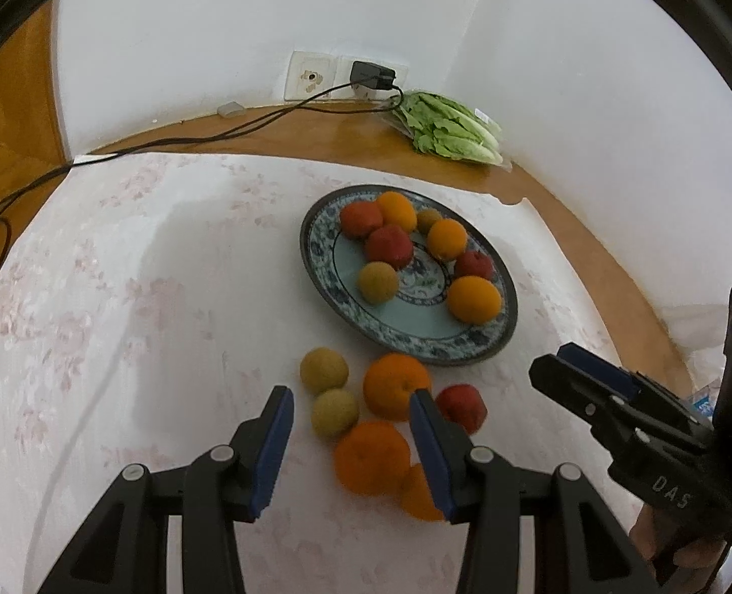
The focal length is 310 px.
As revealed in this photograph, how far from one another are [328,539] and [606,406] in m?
0.139

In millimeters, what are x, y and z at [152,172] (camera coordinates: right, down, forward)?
(-206, -127, 232)

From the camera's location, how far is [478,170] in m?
0.453

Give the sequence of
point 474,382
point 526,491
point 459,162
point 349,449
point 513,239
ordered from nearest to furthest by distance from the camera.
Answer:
point 526,491 → point 349,449 → point 474,382 → point 513,239 → point 459,162

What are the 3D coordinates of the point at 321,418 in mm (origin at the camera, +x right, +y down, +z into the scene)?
(-20, 56, 134)

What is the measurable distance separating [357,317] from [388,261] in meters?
0.047

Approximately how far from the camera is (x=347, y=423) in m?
0.135

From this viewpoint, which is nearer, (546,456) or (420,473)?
(420,473)

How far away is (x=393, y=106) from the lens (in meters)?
0.407

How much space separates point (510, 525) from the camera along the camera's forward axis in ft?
0.154

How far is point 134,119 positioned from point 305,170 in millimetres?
250

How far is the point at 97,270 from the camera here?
0.153 meters

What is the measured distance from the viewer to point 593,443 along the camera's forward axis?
0.190m

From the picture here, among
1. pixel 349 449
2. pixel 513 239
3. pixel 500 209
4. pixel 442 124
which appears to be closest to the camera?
pixel 349 449

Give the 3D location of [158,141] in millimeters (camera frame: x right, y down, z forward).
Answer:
(-230, -182, 260)

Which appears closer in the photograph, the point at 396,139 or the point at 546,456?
the point at 546,456

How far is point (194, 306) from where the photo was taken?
0.165 m

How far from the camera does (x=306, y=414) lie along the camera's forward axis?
149 millimetres

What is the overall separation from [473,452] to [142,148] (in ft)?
1.301

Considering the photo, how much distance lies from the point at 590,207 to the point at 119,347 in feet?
2.438

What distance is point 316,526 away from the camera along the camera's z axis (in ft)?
0.376

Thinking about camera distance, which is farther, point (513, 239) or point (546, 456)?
point (513, 239)

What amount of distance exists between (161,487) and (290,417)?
0.180 feet
